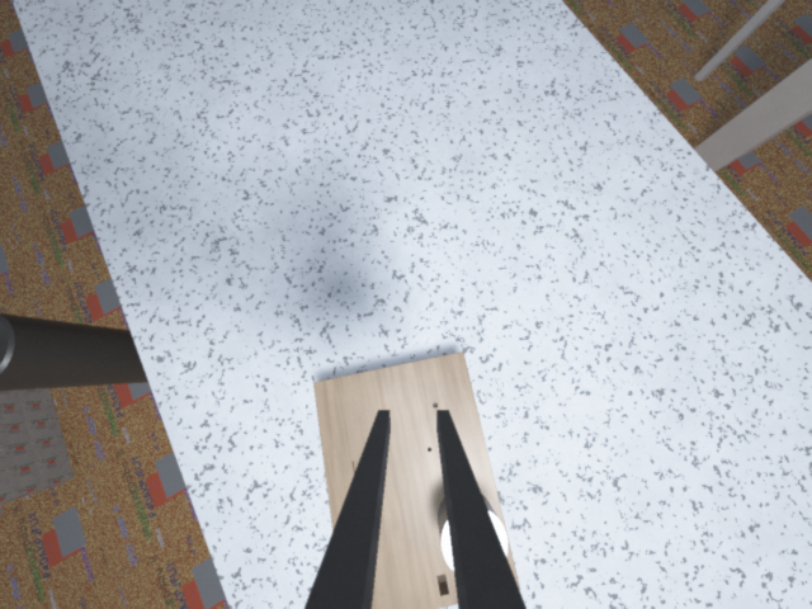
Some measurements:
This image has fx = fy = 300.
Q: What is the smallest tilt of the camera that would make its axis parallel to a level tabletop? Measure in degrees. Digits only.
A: 78
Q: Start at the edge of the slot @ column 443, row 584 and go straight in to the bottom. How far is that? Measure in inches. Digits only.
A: 0.7
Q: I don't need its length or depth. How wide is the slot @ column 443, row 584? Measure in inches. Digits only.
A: 0.3
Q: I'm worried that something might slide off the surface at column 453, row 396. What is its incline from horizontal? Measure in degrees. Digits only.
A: 0
